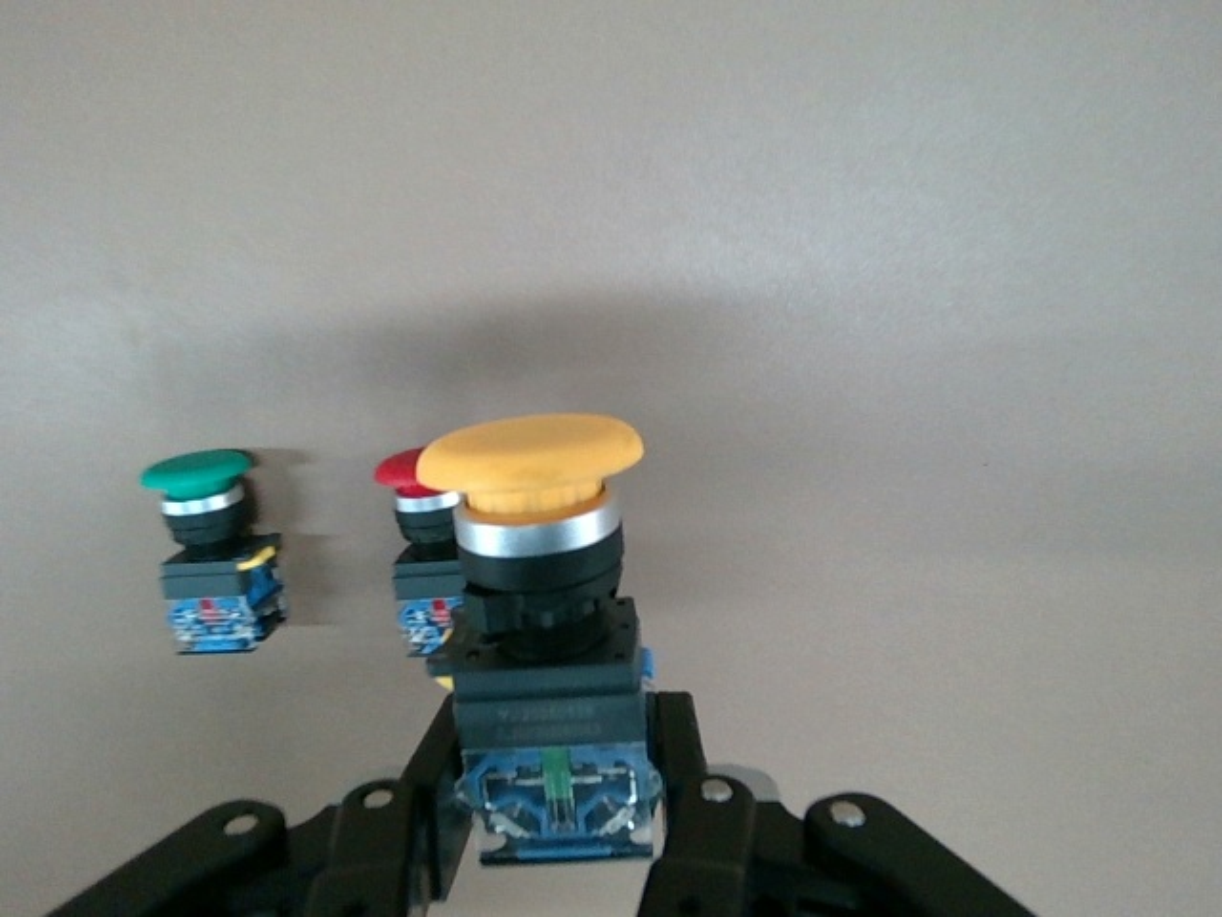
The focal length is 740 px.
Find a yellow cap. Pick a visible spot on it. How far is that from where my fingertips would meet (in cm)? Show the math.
Where the fingertips would meet: at (566, 730), depth ≈ 16.4 cm
Yellow cap: at (537, 467), depth ≈ 12.3 cm
Ahead = object depth - fingertip depth = 12.3 - 16.4 = -4.1 cm
Right of the fingertips ≈ -0.2 cm
Down from the fingertips ≈ -5.9 cm
Distance = √(ahead² + right² + down²) = √((-4.1)² + (-0.2)² + (-5.9)²) = 7.2 cm
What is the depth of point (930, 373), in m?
0.28
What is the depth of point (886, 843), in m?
0.10
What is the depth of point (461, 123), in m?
0.27
